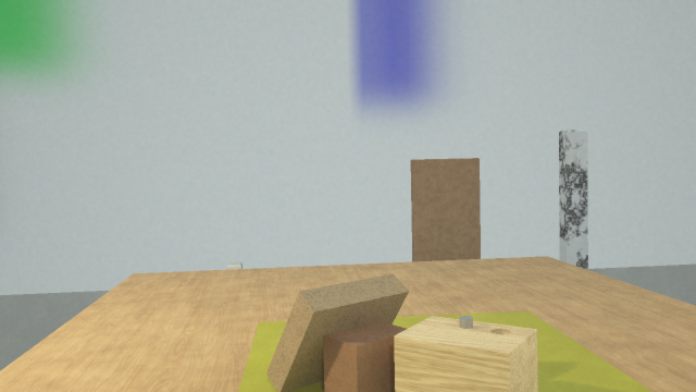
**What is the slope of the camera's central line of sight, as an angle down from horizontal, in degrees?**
3

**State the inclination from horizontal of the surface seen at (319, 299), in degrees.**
34

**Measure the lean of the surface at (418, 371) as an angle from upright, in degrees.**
0

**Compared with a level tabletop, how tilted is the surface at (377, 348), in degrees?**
90

